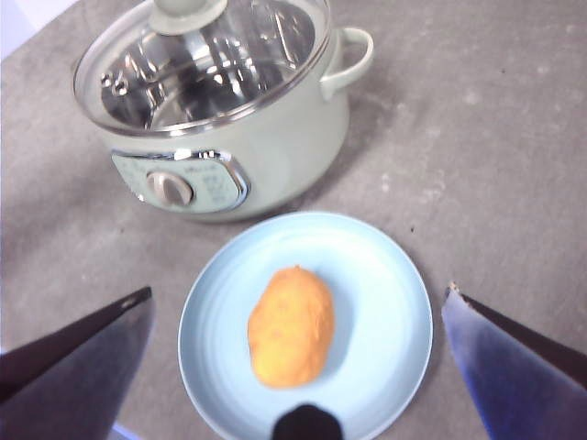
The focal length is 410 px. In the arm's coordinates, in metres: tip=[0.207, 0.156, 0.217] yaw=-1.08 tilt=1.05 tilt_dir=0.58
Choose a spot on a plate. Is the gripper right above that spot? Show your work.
Plate: at (385, 293)
Going straight down, the gripper lands at: (344, 437)
Gap right in the picture ≈ 0.042 m
Gap up in the picture ≈ 0.104 m
Picture right, in the arm's axes = (cos(yaw), sin(yaw)) = (cos(-1.08), sin(-1.08)) = (0.471, -0.882)
Picture up, in the arm's axes = (-sin(yaw), cos(yaw)) = (0.882, 0.471)
Move = gap right × picture right + gap up × picture up = 0.042 × (0.471, -0.882) + 0.104 × (0.882, 0.471) = (0.112, 0.012) m
Goal = tip + move = (0.207, 0.156) + (0.112, 0.012) = (0.319, 0.168) m
Distance to move = √(0.112² + 0.012²) = 0.113 m
Lined up (within 0.02 m)? 0.113 ≥ 0.02, so no
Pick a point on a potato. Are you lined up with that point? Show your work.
Potato: at (291, 324)
Going straight down, the gripper lands at: (344, 437)
Gap right in the picture ≈ -0.030 m
Gap up in the picture ≈ 0.061 m
Picture right, in the arm's axes = (cos(yaw), sin(yaw)) = (cos(-1.08), sin(-1.08)) = (0.471, -0.882)
Picture up, in the arm's axes = (-sin(yaw), cos(yaw)) = (0.882, 0.471)
Move = gap right × picture right + gap up × picture up = -0.030 × (0.471, -0.882) + 0.061 × (0.882, 0.471) = (0.040, 0.055) m
Goal = tip + move = (0.207, 0.156) + (0.040, 0.055) = (0.247, 0.211) m
Distance to move = √(0.040² + 0.055²) = 0.068 m
Lined up (within 0.02 m)? 0.068 ≥ 0.02, so no
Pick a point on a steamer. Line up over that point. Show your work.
Steamer: at (276, 137)
Going straight down, the gripper lands at: (344, 437)
Gap right in the picture ≈ -0.037 m
Gap up in the picture ≈ 0.203 m
Picture right, in the arm's axes = (cos(yaw), sin(yaw)) = (cos(-1.08), sin(-1.08)) = (0.471, -0.882)
Picture up, in the arm's axes = (-sin(yaw), cos(yaw)) = (0.882, 0.471)
Move = gap right × picture right + gap up × picture up = -0.037 × (0.471, -0.882) + 0.203 × (0.882, 0.471) = (0.162, 0.128) m
Goal = tip + move = (0.207, 0.156) + (0.162, 0.128) = (0.369, 0.284) m
Distance to move = √(0.162² + 0.128²) = 0.206 m
Lined up before the move (within 0.02 m)? 0.206 ≥ 0.02, so no
